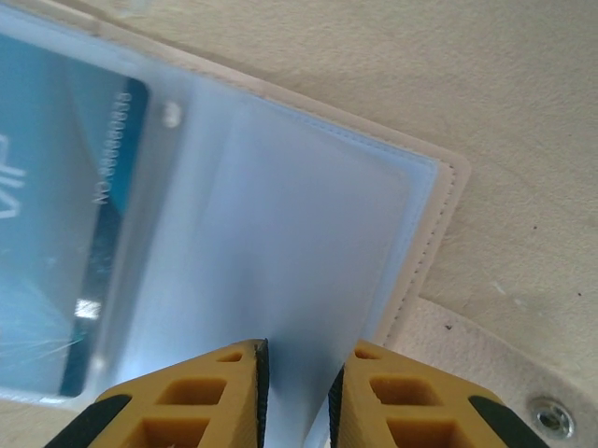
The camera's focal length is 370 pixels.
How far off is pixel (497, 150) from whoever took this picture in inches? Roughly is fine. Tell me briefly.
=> Depth: 4 inches.
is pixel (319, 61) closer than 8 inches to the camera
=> yes
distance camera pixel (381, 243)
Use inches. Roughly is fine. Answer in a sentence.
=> It's 4 inches away.
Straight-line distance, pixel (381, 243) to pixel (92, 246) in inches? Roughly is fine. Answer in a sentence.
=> It's about 3 inches.
